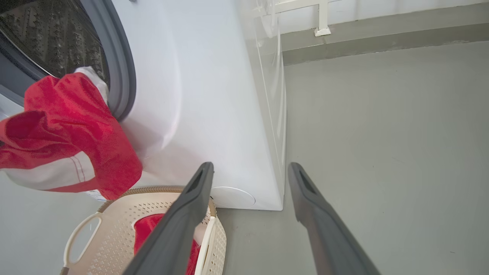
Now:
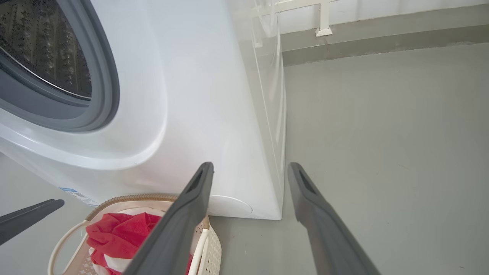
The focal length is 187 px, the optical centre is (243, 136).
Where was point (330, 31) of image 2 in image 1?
[328, 31]
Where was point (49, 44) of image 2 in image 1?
[59, 45]
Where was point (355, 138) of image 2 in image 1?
[353, 134]
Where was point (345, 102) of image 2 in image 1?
[343, 100]
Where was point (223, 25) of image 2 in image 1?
[233, 31]
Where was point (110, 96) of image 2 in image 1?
[127, 93]
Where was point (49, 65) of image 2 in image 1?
[60, 66]
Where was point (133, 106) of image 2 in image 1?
[148, 103]
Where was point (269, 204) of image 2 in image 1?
[271, 195]
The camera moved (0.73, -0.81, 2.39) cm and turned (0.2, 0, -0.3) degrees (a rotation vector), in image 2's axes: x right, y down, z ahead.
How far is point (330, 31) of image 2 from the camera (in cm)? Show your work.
Match in image 1: (328, 31)
Lens distortion: small
Without the rotation = (328, 31) rotated by (-0.2, 0, 0.3) degrees = (328, 32)
Disparity in x = 328 - 330 = -2 px, too small to triangulate
Depth ≈ 84.0 cm
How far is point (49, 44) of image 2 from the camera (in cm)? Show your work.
Match in image 1: (59, 45)
Lens distortion: too large to triangulate
Depth ≈ 43.0 cm
